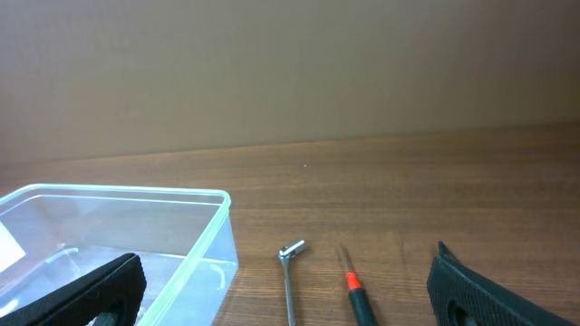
<question>Which one is deeper in the image, the spot at pixel (152, 174) or the spot at pixel (523, 188)?</question>
<answer>the spot at pixel (152, 174)</answer>
<question>Is the spot at pixel (420, 198) farther from the camera than the spot at pixel (526, 246), or is it the other way around?</question>
<answer>the spot at pixel (420, 198)</answer>
<question>Work out which of the spot at pixel (345, 56) and the spot at pixel (107, 129) is closer to the camera.</question>
<answer>the spot at pixel (345, 56)</answer>
<question>How long would a straight line from the spot at pixel (420, 198) to the spot at pixel (526, 246) be? In centimeters, please.</question>
<answer>about 12.9 cm</answer>
<question>Depth reading at the spot at pixel (397, 63)? In centimeters, please.</question>
<answer>about 54.5 cm</answer>
